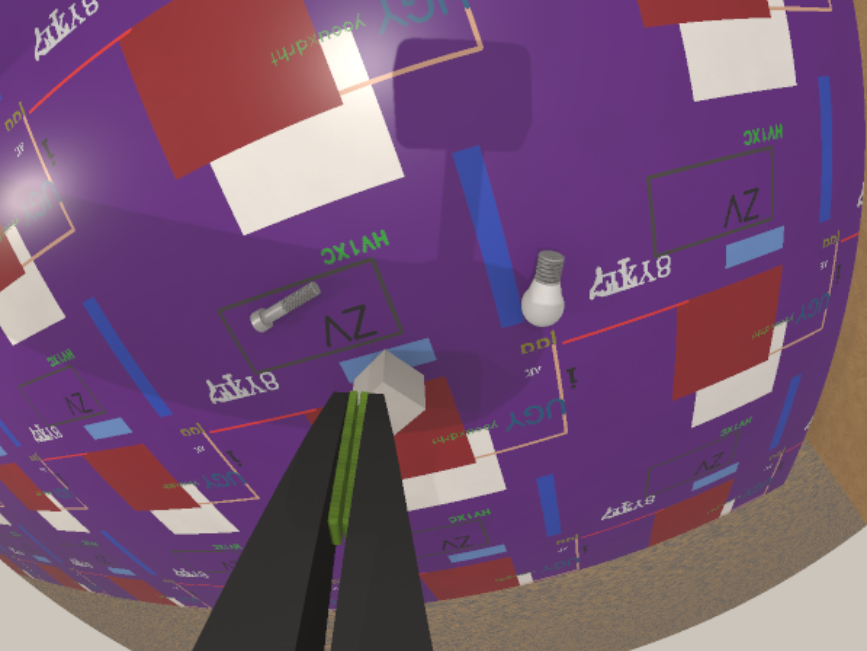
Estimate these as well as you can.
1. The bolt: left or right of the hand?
left
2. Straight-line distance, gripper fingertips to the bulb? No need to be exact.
~13 centimeters
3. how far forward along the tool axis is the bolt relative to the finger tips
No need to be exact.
~11 centimeters
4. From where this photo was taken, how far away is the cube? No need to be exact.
~23 centimeters
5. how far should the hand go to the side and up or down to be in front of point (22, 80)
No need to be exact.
left 22 centimeters; up 12 centimeters
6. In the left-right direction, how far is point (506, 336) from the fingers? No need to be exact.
right 7 centimeters
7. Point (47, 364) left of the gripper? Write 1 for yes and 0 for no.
1
